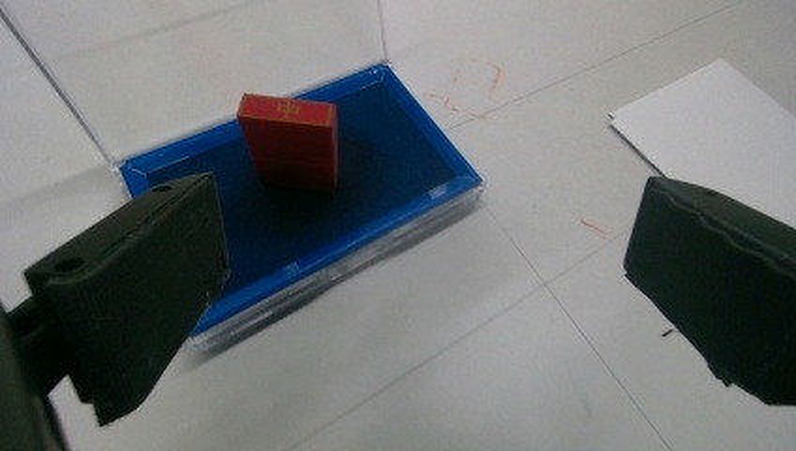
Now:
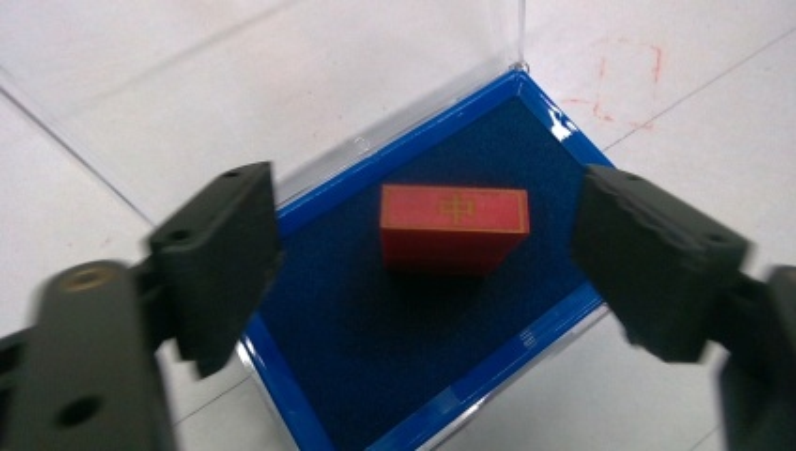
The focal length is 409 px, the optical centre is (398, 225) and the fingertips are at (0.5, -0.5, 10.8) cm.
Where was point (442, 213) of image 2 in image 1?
[279, 111]
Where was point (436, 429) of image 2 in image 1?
[279, 287]
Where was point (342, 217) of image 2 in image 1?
[237, 147]
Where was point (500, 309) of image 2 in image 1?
[342, 214]
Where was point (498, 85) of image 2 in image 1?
[367, 73]
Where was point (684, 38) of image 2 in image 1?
[518, 63]
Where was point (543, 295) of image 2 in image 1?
[374, 208]
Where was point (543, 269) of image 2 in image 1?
[378, 192]
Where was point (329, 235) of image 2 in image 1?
[225, 158]
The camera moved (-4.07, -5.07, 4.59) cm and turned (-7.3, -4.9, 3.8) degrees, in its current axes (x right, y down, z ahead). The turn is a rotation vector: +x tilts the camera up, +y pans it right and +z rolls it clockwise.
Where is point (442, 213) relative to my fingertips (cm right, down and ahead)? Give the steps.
In image 1: (279, 111)
Lens distortion: small
Without the rotation = (279, 111) rotated by (7.3, 4.9, -3.8) degrees = (303, 63)
Shift in y = 63 − 213 = -150 px
Pixels from centre = 63 − 225 = -162 px
Depth = (focal length × move down − pixels from centre × move ahead) / shift = (409 × (-5.07) − (-162) × 4.59) / (-150) = (-2073.63 − (-743.58)) / (-150) = -1330.05 / (-150) = 8.9 cm
Right of the camera = (x − centre x) × depth / focal length = (442 − 398) × 8.9 / 409 = 1.0 cm
Down from the camera = (y − centre y) × depth / focal length = (213 − 225) × 8.9 / 409 = -0.3 cm
From the fingertips = (right, down, depth) − fingertips = (1.0, -0.3, 8.9) − (0.5, -0.5, 10.8) = (0.5, 0.2, -1.9) cm
Between the fingers? yes
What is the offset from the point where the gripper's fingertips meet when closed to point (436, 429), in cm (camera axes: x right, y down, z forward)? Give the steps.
In image 1: (279, 287)
Lens distortion: small
Without the rotation = (279, 287) rotated by (7.3, 4.9, -3.8) degrees = (320, 240)
Shift in y = 240 − 429 = -189 px
Pixels from centre = 240 − 225 = 15 px
Depth = (focal length × move down − pixels from centre × move ahead) / shift = (409 × (-5.07) − 15 × 4.59) / (-189) = (-2073.63 − 68.85) / (-189) = -2142.48 / (-189) = 11.3 cm
Right of the camera = (x − centre x) × depth / focal length = (436 − 398) × 11.3 / 409 = 1.0 cm
Down from the camera = (y − centre y) × depth / focal length = (429 − 225) × 11.3 / 409 = 5.6 cm
From the fingertips = (right, down, depth) − fingertips = (1.0, 5.6, 11.3) − (0.5, -0.5, 10.8) = (0.5, 6.1, 0.5) cm
Between the fingers? no
